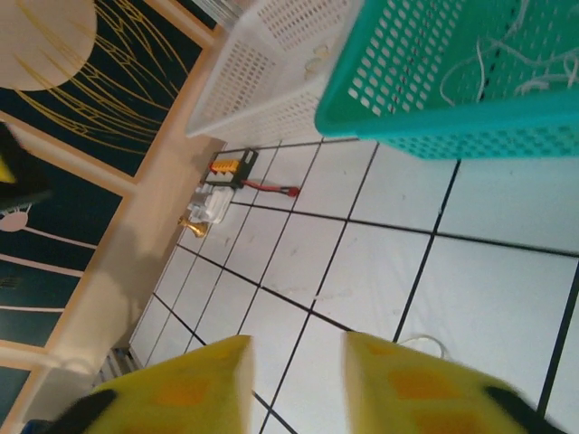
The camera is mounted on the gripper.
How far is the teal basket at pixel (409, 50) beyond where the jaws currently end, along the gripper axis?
0.296 m
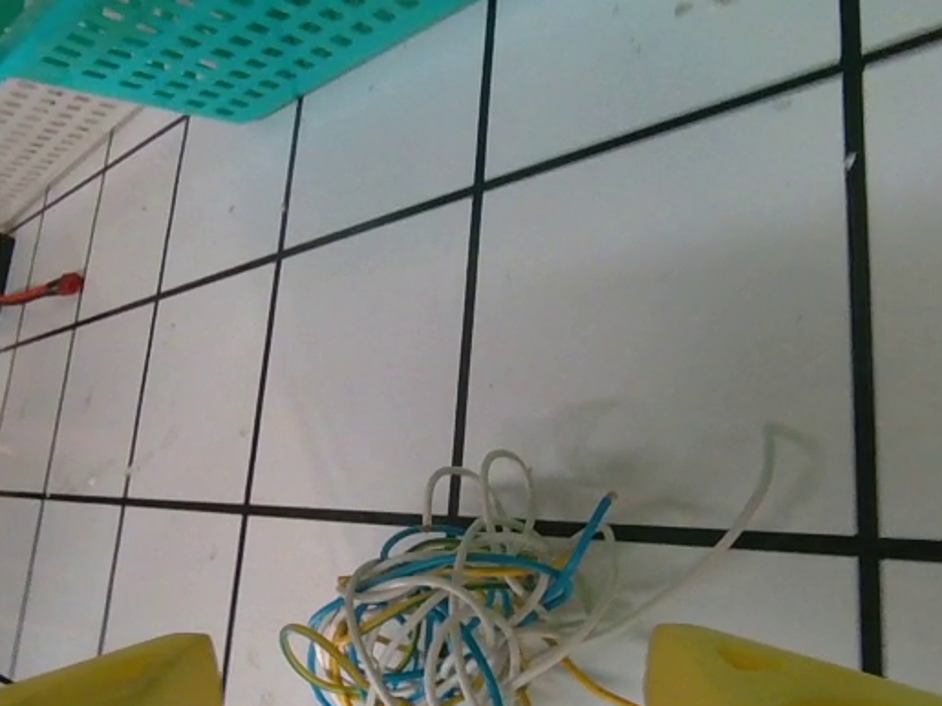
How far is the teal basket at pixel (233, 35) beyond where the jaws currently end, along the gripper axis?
0.200 m
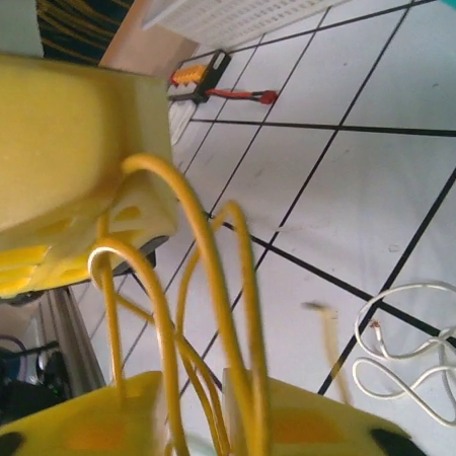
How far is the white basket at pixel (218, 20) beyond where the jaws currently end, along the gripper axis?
0.433 m
